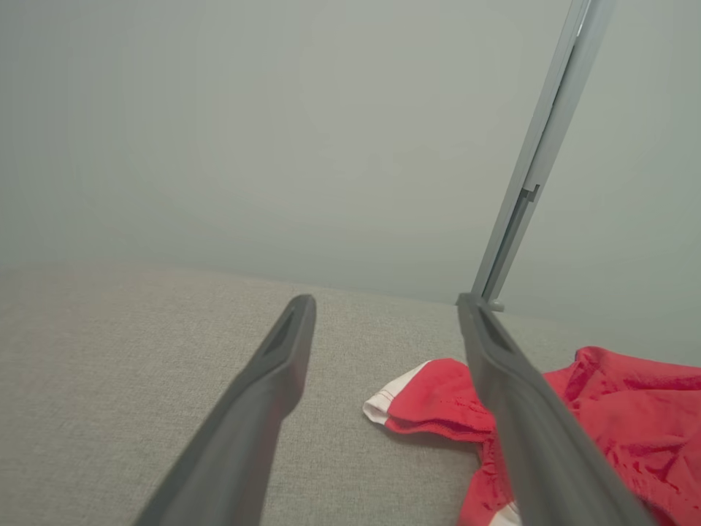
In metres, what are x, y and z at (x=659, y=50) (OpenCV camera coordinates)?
(0.528, -0.369, 0.555)

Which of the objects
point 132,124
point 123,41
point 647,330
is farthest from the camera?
point 647,330

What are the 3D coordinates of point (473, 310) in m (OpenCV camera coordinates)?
(0.033, 0.013, 0.092)

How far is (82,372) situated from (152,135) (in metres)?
0.47

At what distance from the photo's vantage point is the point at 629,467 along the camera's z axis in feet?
0.64

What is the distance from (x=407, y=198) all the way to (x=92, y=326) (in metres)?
0.50

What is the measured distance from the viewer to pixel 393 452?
228 mm

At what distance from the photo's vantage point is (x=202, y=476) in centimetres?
5.7

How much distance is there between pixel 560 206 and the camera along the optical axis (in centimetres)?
67.5

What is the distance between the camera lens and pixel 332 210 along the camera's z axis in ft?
2.21

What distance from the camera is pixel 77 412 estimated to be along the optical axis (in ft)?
0.77

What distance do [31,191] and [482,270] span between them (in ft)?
2.72

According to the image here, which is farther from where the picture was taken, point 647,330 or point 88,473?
point 647,330

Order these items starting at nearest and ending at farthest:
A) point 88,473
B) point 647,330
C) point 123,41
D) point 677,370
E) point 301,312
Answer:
point 301,312, point 88,473, point 677,370, point 123,41, point 647,330

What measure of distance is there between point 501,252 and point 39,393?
0.71 metres

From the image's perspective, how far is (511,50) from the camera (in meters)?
0.57

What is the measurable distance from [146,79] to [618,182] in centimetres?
84.5

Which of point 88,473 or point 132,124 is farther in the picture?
point 132,124

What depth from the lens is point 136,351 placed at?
0.29m

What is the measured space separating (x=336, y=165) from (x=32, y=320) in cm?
45.8

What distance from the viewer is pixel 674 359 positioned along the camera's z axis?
401mm

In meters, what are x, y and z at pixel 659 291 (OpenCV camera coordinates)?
(0.715, 0.063, 0.742)

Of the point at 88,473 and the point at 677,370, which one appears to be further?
the point at 677,370
